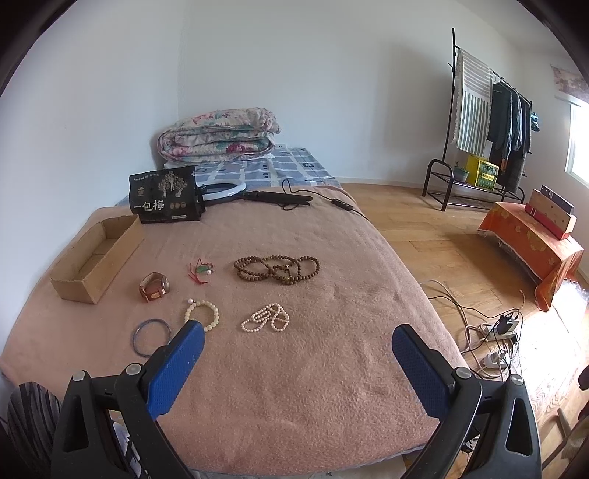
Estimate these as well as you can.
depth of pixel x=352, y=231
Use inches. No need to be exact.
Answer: Maybe 21 inches.
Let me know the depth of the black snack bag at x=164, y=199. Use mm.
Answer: Around 550 millimetres.
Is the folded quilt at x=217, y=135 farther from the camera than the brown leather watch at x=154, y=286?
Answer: yes
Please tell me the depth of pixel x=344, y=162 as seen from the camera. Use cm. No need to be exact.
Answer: Pixel x=344, y=162 sits about 181 centimetres away.
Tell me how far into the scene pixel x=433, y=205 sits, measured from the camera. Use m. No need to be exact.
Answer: I'd estimate 1.64 metres.
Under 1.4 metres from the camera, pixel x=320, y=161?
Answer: no
